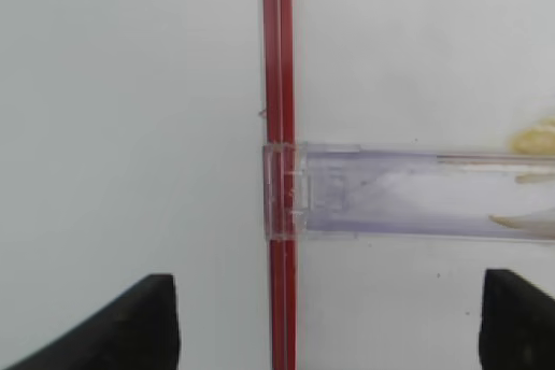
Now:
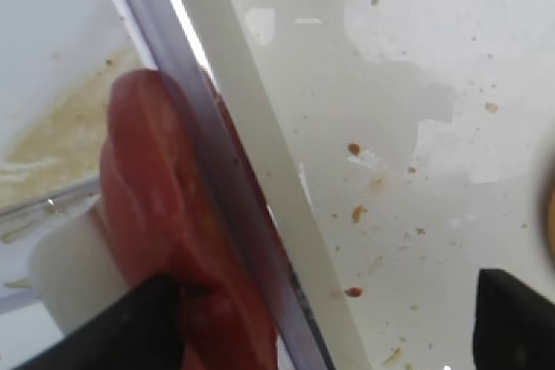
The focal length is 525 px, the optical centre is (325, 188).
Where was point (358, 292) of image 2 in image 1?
out of view
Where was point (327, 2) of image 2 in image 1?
out of view
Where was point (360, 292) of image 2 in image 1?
out of view
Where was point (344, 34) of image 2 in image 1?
out of view
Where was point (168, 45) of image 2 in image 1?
out of view
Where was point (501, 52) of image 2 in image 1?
out of view
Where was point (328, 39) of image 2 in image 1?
out of view
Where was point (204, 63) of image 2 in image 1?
out of view
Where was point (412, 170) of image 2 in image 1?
out of view
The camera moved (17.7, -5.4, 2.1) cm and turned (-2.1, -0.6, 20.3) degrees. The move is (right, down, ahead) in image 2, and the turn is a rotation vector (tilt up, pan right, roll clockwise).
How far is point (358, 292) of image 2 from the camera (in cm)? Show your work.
Same point in image 1: out of view, so can't triangulate
Depth by eye ≈ 19.2 cm
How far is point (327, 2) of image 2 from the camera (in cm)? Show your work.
Same point in image 1: out of view, so can't triangulate
Depth by eye ≈ 15.5 cm
